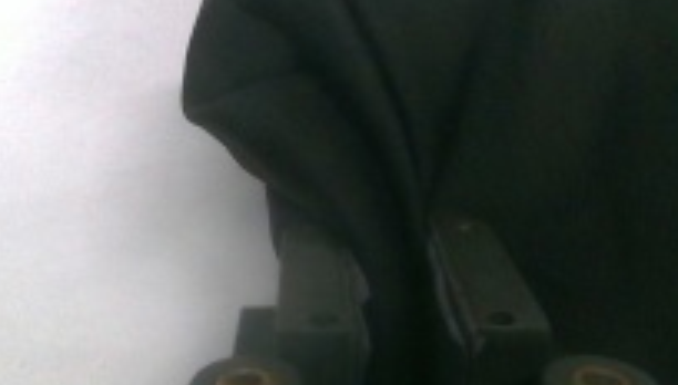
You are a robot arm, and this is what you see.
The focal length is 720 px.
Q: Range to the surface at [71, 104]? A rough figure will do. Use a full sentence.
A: The camera is separated from the surface at [71, 104] by 12 cm.
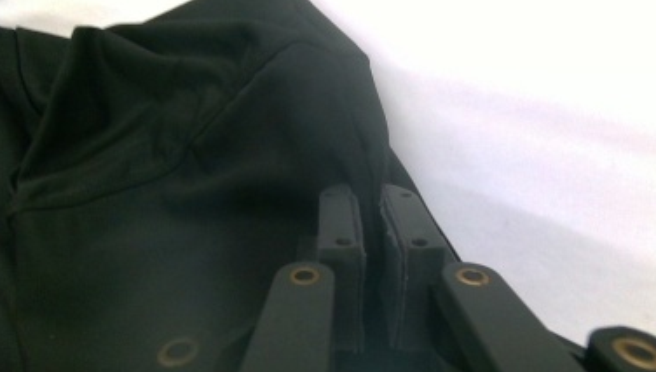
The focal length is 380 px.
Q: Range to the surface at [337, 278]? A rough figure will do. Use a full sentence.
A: The camera is separated from the surface at [337, 278] by 8 cm.
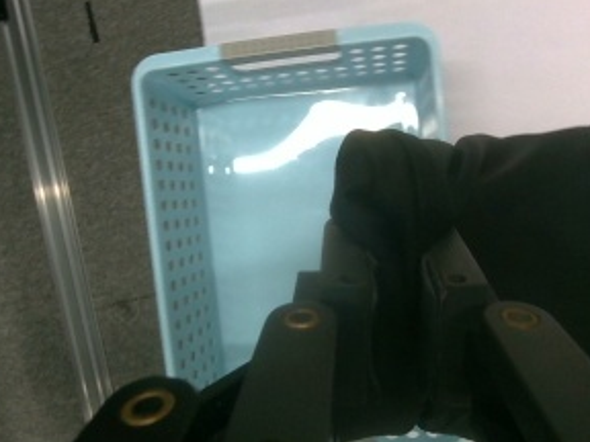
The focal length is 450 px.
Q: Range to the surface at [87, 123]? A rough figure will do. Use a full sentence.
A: The camera is separated from the surface at [87, 123] by 113 cm.
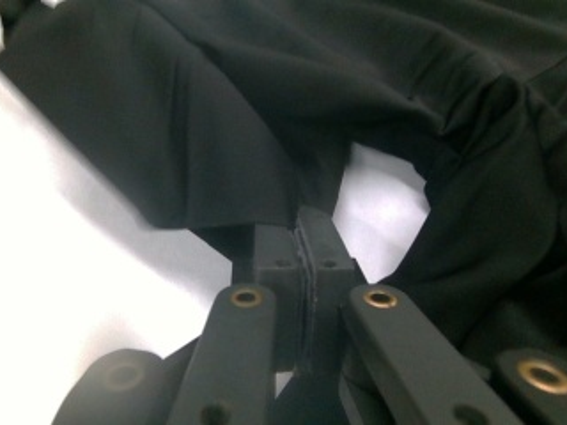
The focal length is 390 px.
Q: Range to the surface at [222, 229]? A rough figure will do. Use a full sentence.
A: The camera is separated from the surface at [222, 229] by 12 cm.
